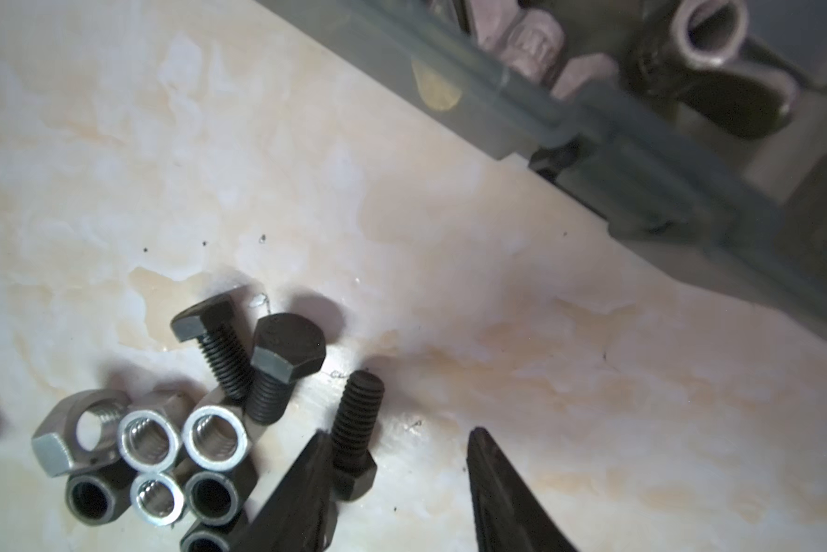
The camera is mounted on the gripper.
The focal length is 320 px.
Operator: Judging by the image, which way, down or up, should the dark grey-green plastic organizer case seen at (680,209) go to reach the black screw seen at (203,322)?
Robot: down
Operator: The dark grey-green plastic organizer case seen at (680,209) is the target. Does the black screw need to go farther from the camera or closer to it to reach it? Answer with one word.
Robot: closer
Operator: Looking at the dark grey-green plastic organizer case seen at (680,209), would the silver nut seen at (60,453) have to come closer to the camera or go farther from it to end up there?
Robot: closer
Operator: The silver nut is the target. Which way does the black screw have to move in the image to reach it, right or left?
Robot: left
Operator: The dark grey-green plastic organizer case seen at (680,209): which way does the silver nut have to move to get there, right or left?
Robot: right
